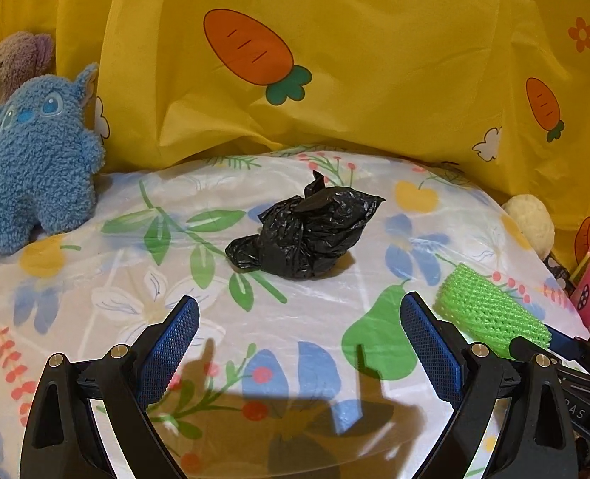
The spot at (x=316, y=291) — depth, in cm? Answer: About 20.0 cm.
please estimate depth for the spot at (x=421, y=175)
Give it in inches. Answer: About 13.1 in.
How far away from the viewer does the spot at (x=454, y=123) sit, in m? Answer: About 0.266 m.
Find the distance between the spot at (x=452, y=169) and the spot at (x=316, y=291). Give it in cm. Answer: About 32.4 cm.
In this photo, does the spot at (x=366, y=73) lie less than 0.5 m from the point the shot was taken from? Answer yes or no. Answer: Yes.
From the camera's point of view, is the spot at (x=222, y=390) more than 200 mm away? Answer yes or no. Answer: No.
